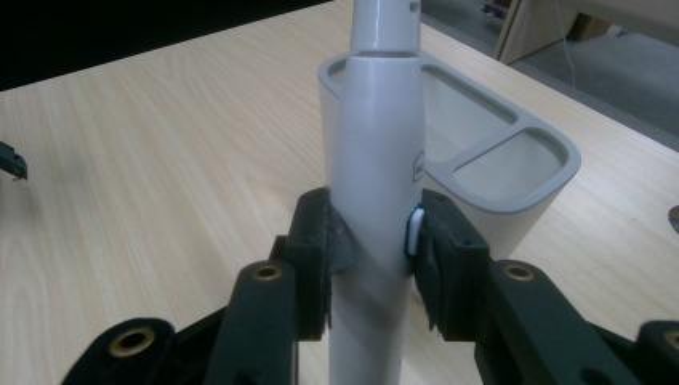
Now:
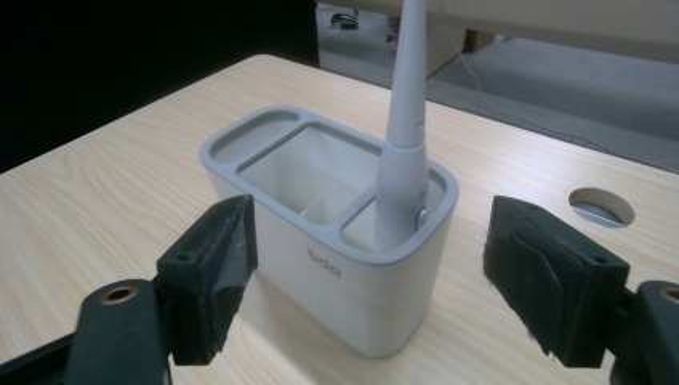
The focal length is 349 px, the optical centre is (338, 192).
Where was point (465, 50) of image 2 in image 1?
[569, 37]
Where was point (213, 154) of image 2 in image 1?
[330, 74]
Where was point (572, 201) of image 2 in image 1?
[671, 216]
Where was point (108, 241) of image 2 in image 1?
[199, 141]
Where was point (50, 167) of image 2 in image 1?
[154, 63]
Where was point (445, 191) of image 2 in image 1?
[563, 162]
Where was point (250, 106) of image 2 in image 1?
[345, 45]
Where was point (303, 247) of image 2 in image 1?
hidden
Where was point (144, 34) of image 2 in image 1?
out of view
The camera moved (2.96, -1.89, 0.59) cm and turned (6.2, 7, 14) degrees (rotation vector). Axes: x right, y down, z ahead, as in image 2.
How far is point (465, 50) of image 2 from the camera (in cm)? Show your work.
Match in image 1: (569, 37)
Lens distortion: small
Corrected for the turn = (569, 37) rotated by (-6.2, -7, -14) degrees = (469, 48)
Shift in x = 469 - 465 = 4 px, too small to triangulate
Depth by eye ~ 195.2 cm
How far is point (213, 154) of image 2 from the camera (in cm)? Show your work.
Match in image 1: (330, 74)
Lens distortion: small
Corrected for the turn = (330, 74) rotated by (-6.2, -7, -14) degrees = (265, 123)
Shift in x = 265 - 213 = 52 px
Pixels from centre = 265 - 338 = -73 px
Depth = (focal length * move right - pixels from centre * move ahead) / shift = (349 * 2.96 - (-73) * 0.59) / 52 = (1033.04 - (-43.07)) / 52 = 1076.11 / 52 = 20.7 cm
